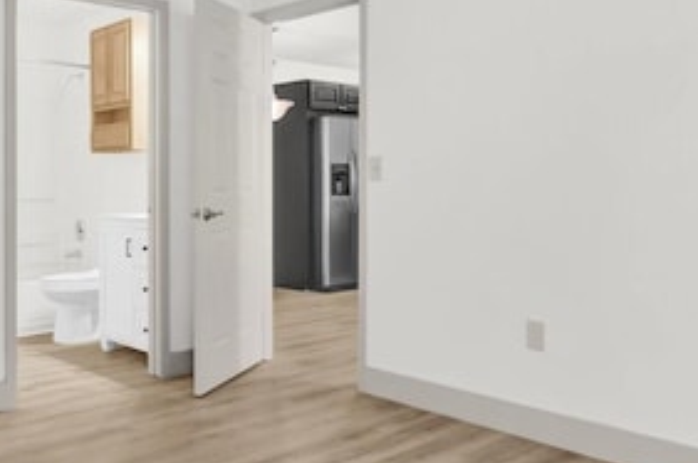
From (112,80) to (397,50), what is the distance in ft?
7.20

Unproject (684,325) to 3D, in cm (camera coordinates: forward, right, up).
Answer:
(302, 119, -33)

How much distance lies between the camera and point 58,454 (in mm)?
3001

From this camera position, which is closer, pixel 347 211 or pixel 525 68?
pixel 525 68

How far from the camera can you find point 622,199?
3147 mm

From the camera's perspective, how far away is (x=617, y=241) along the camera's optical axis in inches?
125

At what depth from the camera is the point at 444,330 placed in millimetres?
3748

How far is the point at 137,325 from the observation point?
180 inches

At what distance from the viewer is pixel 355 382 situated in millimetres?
4271

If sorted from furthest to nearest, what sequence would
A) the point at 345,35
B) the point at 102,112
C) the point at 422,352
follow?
the point at 345,35 → the point at 102,112 → the point at 422,352

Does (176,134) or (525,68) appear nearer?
(525,68)

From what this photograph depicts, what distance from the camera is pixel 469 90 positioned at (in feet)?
11.8

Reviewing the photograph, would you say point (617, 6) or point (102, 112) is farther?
point (102, 112)

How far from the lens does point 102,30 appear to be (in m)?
5.17

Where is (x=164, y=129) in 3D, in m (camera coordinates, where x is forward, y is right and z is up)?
(4.19, -1.02, 0.56)

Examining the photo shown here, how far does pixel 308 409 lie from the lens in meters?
3.73

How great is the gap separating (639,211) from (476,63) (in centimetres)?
97

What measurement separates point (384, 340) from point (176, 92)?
68.8 inches

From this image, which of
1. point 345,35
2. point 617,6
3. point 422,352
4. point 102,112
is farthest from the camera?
point 345,35

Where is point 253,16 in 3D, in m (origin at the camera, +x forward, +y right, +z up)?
(4.61, -0.58, 1.30)

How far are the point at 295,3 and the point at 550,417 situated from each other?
8.33ft

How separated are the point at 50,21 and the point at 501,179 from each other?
12.5ft

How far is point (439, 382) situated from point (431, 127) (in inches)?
46.9
